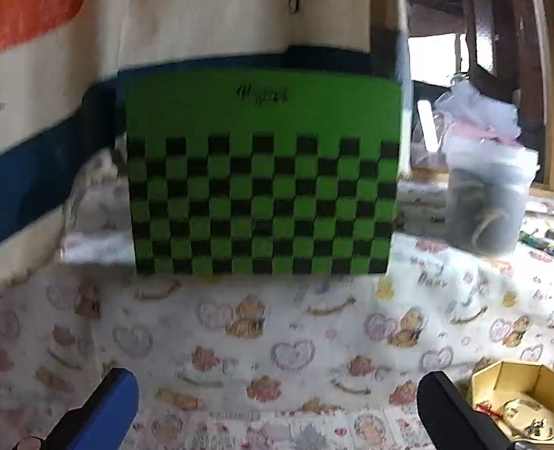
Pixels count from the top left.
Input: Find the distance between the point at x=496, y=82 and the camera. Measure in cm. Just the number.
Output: 83.1
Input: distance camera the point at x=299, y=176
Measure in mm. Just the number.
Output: 213
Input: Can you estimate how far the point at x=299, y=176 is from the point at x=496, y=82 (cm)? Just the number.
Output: 96.5
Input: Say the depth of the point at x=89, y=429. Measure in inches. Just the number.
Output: 2.6
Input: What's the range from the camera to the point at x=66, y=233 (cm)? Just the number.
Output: 21.9
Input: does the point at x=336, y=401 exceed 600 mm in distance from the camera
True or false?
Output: false
